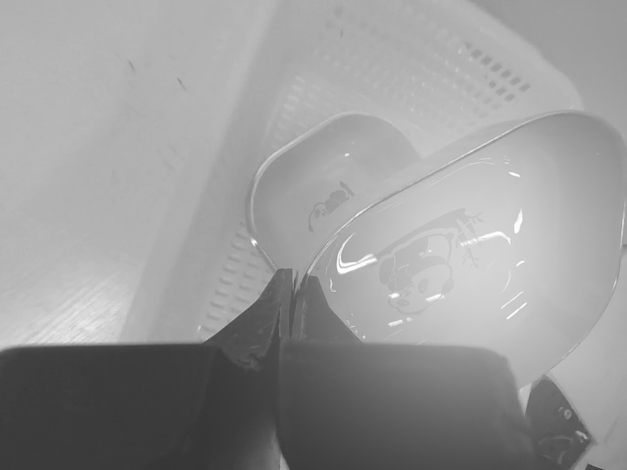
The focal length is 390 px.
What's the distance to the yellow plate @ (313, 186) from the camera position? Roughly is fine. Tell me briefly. 293 mm from the camera.
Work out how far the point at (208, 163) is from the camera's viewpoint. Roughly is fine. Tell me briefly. The camera is 300 mm from the point at (208, 163).
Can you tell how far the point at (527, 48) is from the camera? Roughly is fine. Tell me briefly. It's 278 mm away.
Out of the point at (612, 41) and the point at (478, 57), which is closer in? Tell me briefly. The point at (478, 57) is closer.
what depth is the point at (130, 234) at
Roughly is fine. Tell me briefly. Close to 280 mm.
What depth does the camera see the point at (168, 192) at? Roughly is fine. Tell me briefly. Depth: 290 mm.
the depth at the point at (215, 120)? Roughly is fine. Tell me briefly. It's roughly 304 mm from the lens.
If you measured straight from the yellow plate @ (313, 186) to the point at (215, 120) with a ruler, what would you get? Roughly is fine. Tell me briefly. About 95 mm.
